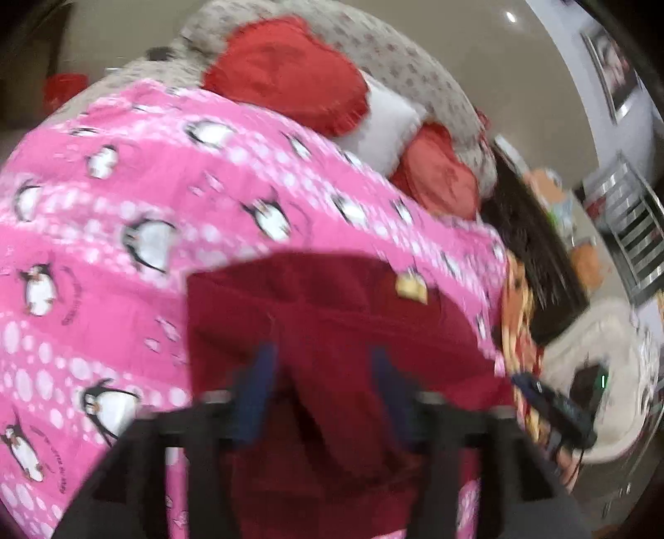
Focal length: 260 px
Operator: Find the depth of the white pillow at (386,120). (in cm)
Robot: It's roughly 57.9 cm from the lens.
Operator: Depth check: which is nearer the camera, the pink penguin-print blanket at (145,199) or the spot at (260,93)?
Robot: It's the pink penguin-print blanket at (145,199).
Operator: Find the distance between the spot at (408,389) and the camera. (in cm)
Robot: Roughly 7.9 cm.
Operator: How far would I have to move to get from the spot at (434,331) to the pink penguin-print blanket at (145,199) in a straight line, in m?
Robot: Estimated: 0.321 m.
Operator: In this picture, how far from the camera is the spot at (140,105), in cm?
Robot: Depth: 25.7 cm.
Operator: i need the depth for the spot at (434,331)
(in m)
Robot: Depth: 0.269 m.
